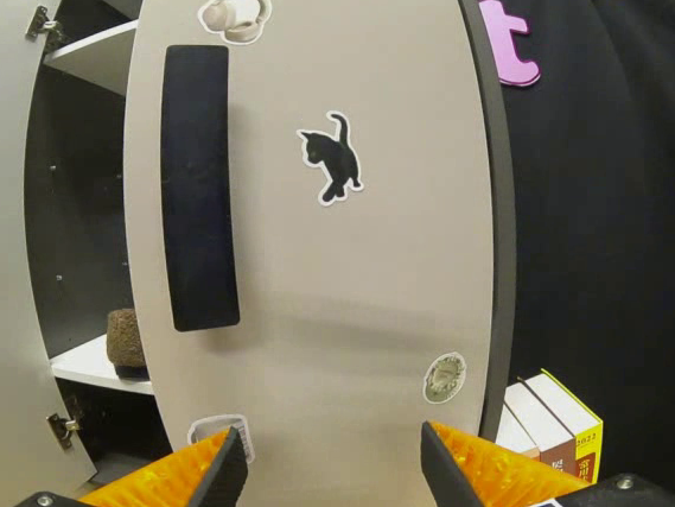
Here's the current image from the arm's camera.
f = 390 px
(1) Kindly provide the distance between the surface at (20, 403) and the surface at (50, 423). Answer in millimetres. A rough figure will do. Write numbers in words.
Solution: Sixty-one millimetres.
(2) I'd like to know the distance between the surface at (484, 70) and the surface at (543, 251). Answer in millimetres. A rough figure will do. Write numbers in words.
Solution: Six hundred nine millimetres.
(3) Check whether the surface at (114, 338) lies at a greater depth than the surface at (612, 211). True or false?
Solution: False.
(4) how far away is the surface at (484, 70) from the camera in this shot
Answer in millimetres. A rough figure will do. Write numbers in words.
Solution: Two hundred eighty-seven millimetres.
